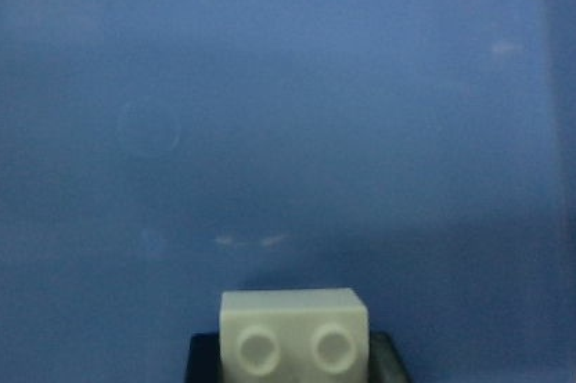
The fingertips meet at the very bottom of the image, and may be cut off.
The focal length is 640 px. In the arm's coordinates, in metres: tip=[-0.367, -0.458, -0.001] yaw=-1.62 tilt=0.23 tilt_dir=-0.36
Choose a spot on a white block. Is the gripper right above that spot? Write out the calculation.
White block: at (294, 343)
Going straight down, the gripper lands at: (290, 371)
Offset right in the image: about -0.004 m
Offset up in the image: about 0.013 m
Image right, in the arm's axes = (cos(yaw), sin(yaw)) = (cos(-1.62), sin(-1.62)) = (-0.049, -0.999)
Image up, in the arm's axes = (-sin(yaw), cos(yaw)) = (0.999, -0.049)
Move = offset right * image right + offset up * image up = -0.004 * (-0.049, -0.999) + 0.013 * (0.999, -0.049) = (0.013, 0.003) m
New position = tip + move = (-0.367, -0.458) + (0.013, 0.003) = (-0.354, -0.455) m
Distance to move = sqrt(0.013^2 + 0.003^2) = 0.013 m
Lined up (within 0.02 m)? 0.013 < 0.02, so yes
